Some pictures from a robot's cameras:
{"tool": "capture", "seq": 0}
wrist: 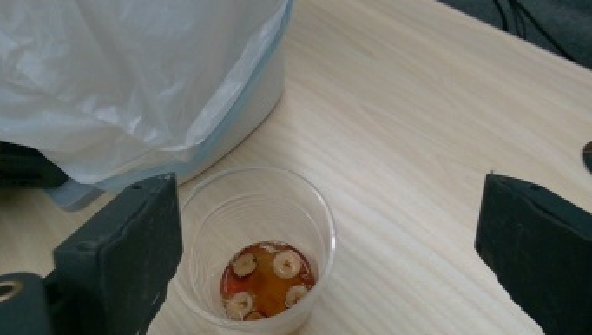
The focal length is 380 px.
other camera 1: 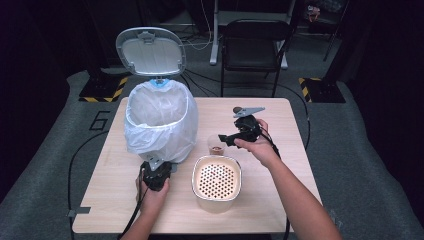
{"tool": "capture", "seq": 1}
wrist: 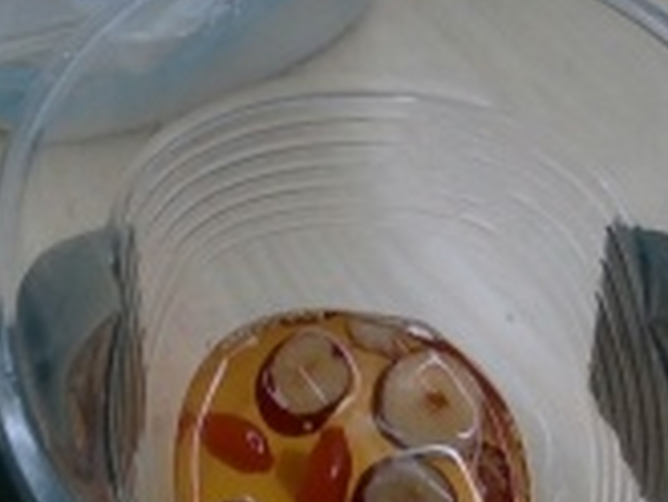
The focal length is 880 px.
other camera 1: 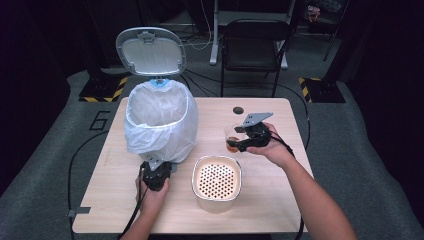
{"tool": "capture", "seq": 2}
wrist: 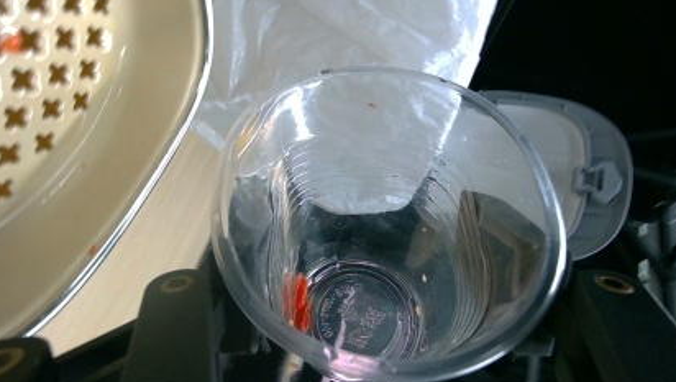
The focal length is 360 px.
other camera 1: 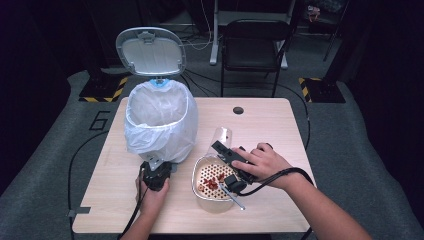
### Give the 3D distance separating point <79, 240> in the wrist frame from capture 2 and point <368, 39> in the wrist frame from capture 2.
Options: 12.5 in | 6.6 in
12.5 in

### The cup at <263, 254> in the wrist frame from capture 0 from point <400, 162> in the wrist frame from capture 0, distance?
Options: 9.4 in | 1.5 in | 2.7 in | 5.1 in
5.1 in

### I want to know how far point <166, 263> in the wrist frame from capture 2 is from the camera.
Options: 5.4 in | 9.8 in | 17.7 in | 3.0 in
17.7 in

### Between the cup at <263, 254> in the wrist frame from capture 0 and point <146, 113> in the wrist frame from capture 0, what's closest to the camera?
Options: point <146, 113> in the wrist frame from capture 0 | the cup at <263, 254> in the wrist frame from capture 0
point <146, 113> in the wrist frame from capture 0

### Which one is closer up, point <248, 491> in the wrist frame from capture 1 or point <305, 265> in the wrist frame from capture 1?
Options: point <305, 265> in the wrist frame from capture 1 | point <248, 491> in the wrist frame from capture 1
point <248, 491> in the wrist frame from capture 1

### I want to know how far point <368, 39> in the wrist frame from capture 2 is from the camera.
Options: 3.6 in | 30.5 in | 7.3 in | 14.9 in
14.9 in

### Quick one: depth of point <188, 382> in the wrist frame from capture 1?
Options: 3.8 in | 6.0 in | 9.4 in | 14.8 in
6.0 in

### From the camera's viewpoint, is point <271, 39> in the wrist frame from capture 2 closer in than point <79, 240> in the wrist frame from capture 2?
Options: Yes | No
No

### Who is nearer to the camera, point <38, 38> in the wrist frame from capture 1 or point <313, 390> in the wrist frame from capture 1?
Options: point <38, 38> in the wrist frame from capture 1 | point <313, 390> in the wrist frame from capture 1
point <313, 390> in the wrist frame from capture 1

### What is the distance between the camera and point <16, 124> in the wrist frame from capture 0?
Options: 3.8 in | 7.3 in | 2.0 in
7.3 in

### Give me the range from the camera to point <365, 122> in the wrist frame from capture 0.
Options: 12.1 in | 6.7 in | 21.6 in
12.1 in

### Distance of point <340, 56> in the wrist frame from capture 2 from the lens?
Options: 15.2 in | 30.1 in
15.2 in

